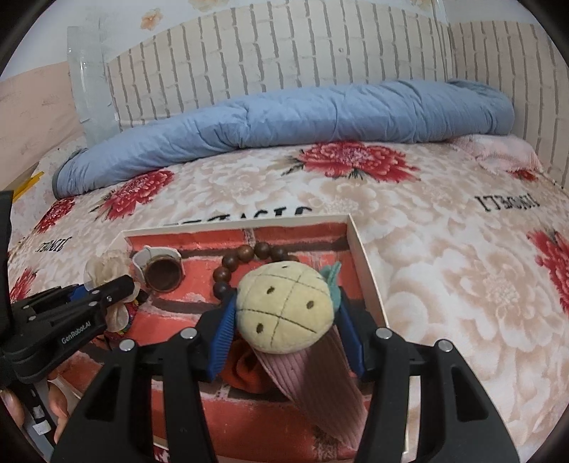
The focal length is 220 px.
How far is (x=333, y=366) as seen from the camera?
9.3 centimetres

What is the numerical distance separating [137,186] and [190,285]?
471mm

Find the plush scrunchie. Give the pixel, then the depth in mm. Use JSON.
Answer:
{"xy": [285, 310], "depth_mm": 93}

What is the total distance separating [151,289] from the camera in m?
0.219

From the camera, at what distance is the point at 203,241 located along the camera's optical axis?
0.890 ft

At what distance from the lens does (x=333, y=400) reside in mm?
84

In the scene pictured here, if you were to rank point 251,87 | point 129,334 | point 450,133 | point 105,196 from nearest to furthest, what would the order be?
point 129,334 < point 450,133 < point 105,196 < point 251,87

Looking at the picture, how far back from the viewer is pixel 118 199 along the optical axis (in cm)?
46.1

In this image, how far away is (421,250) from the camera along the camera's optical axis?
21.6cm

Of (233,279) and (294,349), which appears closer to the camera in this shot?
(294,349)

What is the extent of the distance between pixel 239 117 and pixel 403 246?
544 mm

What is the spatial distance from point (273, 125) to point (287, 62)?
0.511 metres

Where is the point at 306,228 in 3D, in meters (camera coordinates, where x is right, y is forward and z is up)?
(0.025, 0.257, 0.006)

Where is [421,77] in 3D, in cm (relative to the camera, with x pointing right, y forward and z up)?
(68.5, 72.9, 78.7)

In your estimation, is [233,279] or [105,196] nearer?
[233,279]

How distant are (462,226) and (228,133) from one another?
578 mm

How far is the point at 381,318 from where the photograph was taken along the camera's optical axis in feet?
0.469

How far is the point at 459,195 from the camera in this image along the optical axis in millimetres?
300
